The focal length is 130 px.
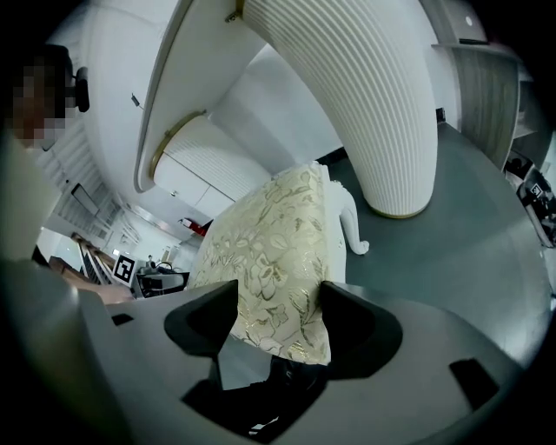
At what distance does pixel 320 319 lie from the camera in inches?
3.21

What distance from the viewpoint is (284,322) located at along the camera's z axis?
0.285 ft

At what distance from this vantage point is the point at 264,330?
0.089 meters

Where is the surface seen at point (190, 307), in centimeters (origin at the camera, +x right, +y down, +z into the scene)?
(-3.8, 3.8, 4.4)

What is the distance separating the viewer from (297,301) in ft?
0.286

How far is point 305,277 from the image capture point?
92 millimetres

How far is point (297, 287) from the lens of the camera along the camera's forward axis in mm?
90

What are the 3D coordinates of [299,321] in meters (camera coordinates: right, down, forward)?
(0.015, 0.076, 0.084)

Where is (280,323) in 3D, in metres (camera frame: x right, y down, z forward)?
(0.001, 0.082, 0.088)

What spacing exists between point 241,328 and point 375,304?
0.111 meters

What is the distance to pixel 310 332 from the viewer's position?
80 millimetres

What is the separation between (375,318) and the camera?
40 mm

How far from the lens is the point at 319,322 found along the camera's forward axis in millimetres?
81
